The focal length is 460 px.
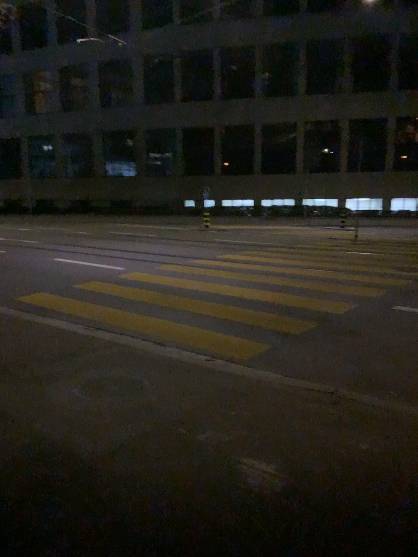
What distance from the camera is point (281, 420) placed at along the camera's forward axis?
3205 millimetres

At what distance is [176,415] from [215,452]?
591mm

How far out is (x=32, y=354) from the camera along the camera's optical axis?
4.68m

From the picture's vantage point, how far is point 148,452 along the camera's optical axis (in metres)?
2.82

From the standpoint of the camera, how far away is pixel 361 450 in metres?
2.76

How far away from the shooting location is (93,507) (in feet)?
7.56

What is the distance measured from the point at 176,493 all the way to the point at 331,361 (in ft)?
8.16

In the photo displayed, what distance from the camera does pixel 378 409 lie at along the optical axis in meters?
3.32

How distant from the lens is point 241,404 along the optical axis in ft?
11.4

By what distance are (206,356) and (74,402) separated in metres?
1.57

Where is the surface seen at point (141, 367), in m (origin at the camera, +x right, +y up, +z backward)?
(-0.63, -0.90, -4.41)

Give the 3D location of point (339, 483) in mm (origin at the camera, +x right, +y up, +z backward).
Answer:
(694, -1112, -2451)

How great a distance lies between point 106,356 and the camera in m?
4.72

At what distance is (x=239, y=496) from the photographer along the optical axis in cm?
237

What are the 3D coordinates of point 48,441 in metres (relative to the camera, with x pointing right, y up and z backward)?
(-1.02, -1.08, -2.96)

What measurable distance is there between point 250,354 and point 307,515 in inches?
102
